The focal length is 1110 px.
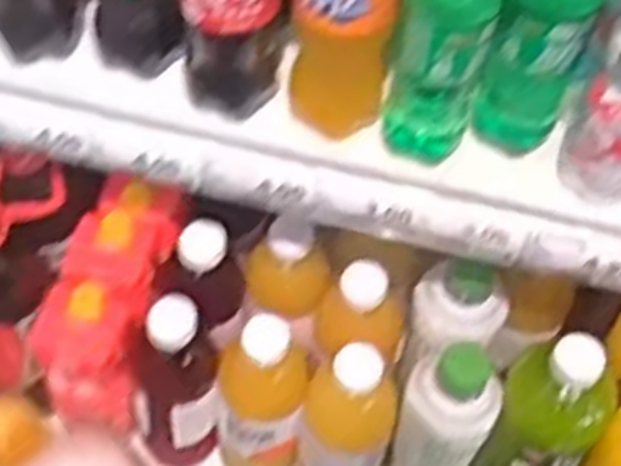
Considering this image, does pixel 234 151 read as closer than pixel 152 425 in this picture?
Yes

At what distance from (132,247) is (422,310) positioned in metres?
0.264

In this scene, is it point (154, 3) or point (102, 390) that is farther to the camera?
point (102, 390)

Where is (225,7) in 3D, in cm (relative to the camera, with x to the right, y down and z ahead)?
(-5.6, -14.9, 72.2)

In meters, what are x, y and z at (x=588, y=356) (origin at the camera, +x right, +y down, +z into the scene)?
(0.217, 0.096, 0.888)

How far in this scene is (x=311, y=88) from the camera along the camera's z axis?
31.10 inches

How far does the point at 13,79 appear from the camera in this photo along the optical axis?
86.2 centimetres

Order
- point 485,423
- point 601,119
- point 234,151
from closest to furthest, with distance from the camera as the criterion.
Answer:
point 601,119
point 234,151
point 485,423

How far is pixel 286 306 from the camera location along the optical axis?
1018 millimetres

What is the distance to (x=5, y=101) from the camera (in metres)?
0.840

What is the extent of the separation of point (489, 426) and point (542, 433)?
45 millimetres

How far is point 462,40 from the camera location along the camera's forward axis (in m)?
0.699

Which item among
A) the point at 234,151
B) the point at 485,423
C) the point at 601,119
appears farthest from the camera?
the point at 485,423

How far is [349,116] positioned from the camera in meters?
0.801

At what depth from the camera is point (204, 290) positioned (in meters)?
1.035

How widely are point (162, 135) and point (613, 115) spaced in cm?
32.0

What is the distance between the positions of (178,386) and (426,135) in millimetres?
345

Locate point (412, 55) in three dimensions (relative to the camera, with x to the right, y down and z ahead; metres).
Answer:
(0.067, -0.118, 0.731)

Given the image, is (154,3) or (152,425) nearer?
(154,3)

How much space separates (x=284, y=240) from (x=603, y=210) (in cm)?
28.2

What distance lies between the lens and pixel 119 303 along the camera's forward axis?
0.962 m

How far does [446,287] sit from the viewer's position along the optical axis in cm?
97.6

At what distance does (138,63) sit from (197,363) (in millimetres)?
295
